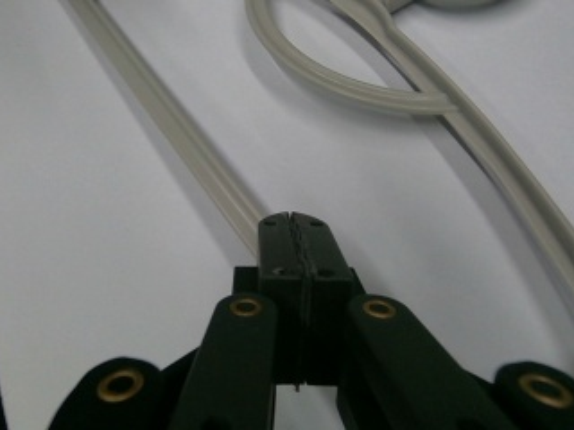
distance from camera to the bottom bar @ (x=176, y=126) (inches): 6.5
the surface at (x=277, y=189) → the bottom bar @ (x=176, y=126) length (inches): 2.1
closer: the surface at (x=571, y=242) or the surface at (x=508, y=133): surface at (x=571, y=242)
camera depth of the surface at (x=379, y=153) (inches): 6.1
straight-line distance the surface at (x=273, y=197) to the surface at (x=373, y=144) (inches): 1.8
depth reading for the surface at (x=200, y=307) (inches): 5.3
